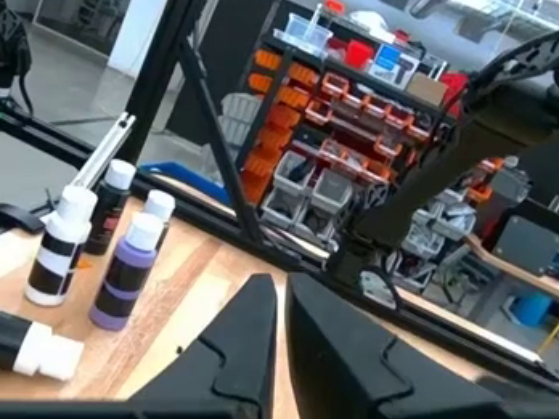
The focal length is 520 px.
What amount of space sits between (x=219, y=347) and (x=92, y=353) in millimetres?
356

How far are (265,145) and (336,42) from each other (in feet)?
1.99

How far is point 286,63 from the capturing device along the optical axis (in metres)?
2.58

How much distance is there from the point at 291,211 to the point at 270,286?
232.2cm

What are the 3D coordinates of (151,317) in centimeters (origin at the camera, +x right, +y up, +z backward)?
(-11.9, -10.0, -47.4)

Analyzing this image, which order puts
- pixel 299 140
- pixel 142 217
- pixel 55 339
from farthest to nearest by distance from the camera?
pixel 299 140 > pixel 142 217 > pixel 55 339

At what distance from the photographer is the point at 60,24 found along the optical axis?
4436 millimetres

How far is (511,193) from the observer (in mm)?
2301

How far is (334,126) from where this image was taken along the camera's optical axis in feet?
8.01

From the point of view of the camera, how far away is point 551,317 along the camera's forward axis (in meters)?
3.75

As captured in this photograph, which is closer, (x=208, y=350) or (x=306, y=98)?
(x=208, y=350)

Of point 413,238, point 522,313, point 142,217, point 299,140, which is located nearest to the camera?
point 142,217

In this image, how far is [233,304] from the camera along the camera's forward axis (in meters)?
0.09

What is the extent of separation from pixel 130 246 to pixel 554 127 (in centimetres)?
38.8

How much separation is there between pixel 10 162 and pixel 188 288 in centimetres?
254.5

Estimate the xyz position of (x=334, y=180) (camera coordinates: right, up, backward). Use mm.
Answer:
(239, 130, -2367)

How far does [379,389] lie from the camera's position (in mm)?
62

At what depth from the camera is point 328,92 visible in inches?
94.58

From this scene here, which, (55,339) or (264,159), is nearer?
(55,339)

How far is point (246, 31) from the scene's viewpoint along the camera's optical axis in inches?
140.75

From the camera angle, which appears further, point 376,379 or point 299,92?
point 299,92

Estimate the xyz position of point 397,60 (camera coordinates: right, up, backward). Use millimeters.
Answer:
(492, 635, -2258)

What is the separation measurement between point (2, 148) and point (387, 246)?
2731 mm
